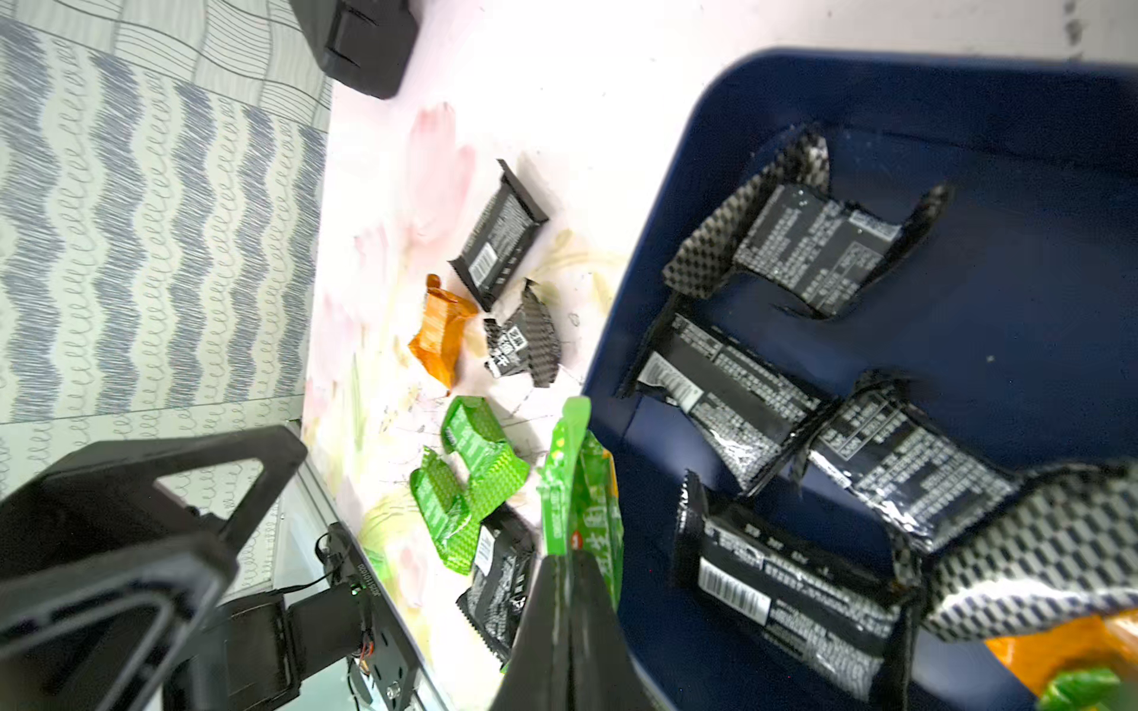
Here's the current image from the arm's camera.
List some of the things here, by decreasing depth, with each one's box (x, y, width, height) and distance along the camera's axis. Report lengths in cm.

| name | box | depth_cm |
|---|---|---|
| orange candy wrapper | [409, 274, 69, 119] | 30.0 |
| black candy wrapper | [456, 504, 79, 160] | 25.7 |
| black candy wrapper | [450, 160, 98, 152] | 25.1 |
| black candy wrapper | [484, 280, 77, 107] | 21.4 |
| black candy wrapper | [663, 130, 167, 169] | 15.3 |
| black candy wrapper | [628, 303, 208, 191] | 15.2 |
| black candy wrapper | [733, 184, 218, 135] | 13.4 |
| black candy wrapper | [792, 371, 230, 184] | 12.6 |
| dark blue tray | [584, 51, 554, 660] | 11.9 |

